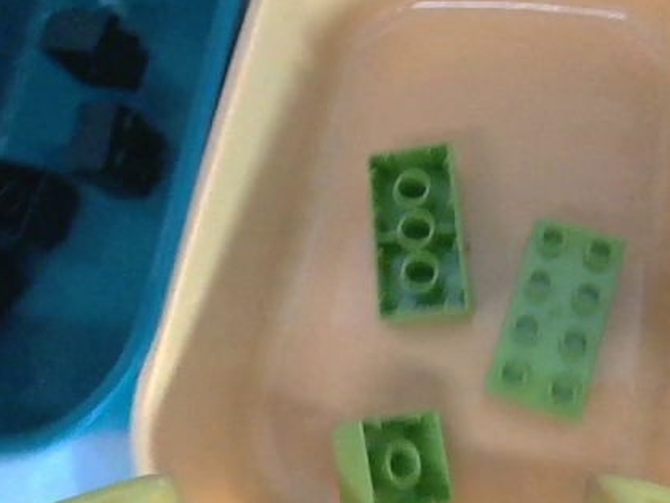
Is it the case that the spot at column 260, row 45 lies farther from the camera than the spot at column 48, row 26? (yes/no)
no

Which is further off, the spot at column 75, row 150 or the spot at column 659, row 447? Tell me briefly.
Farther: the spot at column 75, row 150

What is the distance between the camera and the spot at column 189, row 446? A rough figure will do. Answer in a sentence.
I'd say 20 centimeters.

How far is the spot at column 516, row 286 from me, looking through this camera? A rough figure will do. Tell me briefly.
Approximately 21 centimeters.

Can you tell how far the spot at column 557, row 85 is from the camera? A rough figure will do. Tell me briefly.
25 centimeters from the camera.

Say how far the spot at column 189, row 446 is from the spot at column 557, row 85. A rough figure will do. Tell me briefly.
Around 19 centimeters.

Judging from the image, how far is the spot at column 75, row 150 from the spot at column 48, row 26? A rough figure will do. Tell me briefly.
Somewhere around 7 centimeters.

